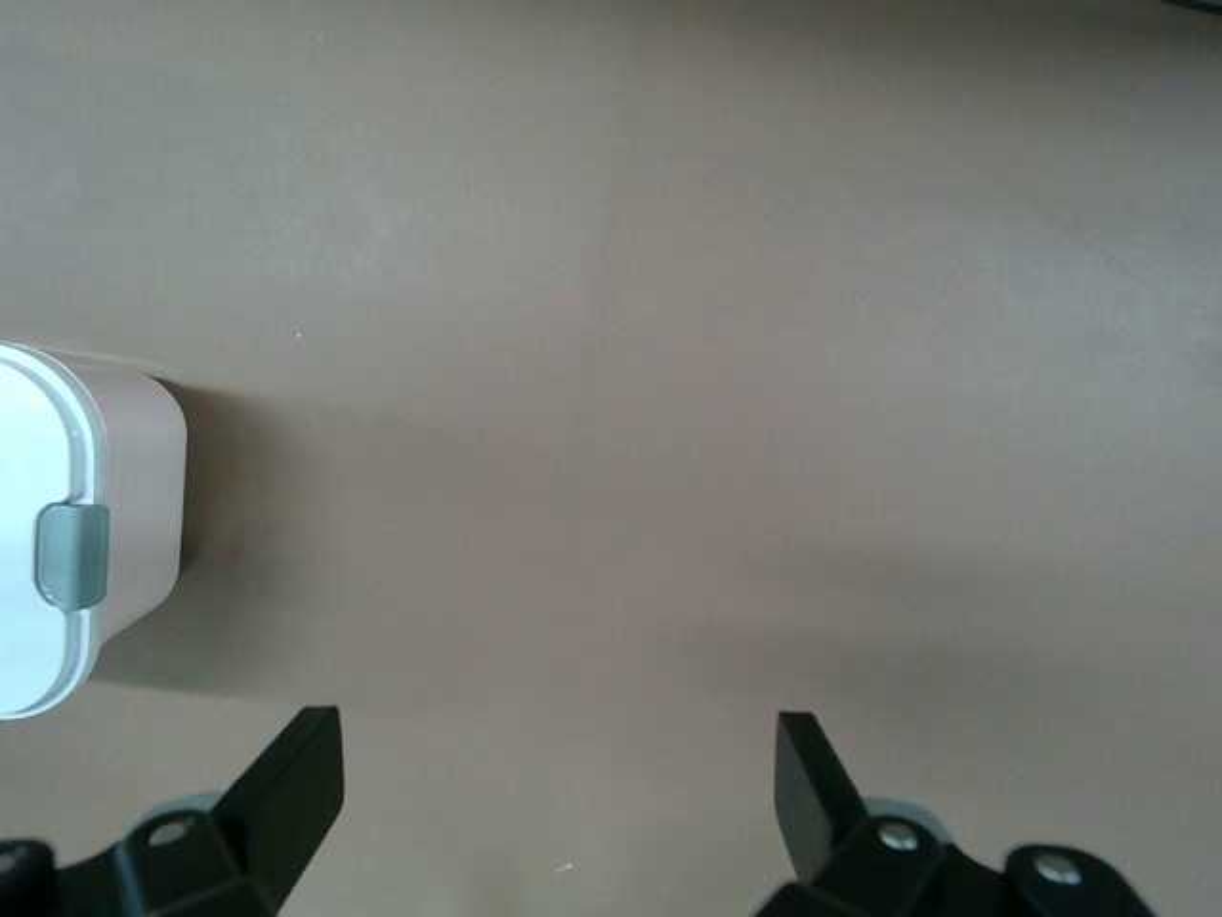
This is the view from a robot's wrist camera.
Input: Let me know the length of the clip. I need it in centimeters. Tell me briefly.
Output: 6.8 centimetres or so.
